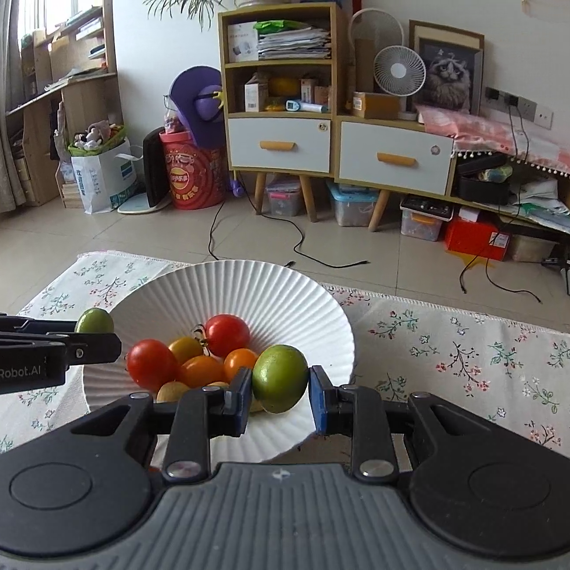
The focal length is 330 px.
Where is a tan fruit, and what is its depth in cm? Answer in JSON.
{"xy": [169, 393], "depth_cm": 19.7}
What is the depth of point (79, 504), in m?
0.04
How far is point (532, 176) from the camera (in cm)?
77.7
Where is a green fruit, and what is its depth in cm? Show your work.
Pixel: (281, 372)
Opposite edges: (280, 344), (280, 412)
Apparent size = 412 - 344 = 68 px
Actual size ≈ 2.8 cm
Distance from the camera = focal length · actual size / apparent size = 330 · 2.8 / 68 = 13.6 cm
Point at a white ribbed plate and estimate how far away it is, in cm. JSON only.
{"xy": [286, 307], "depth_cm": 27.9}
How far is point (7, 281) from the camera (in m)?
0.99
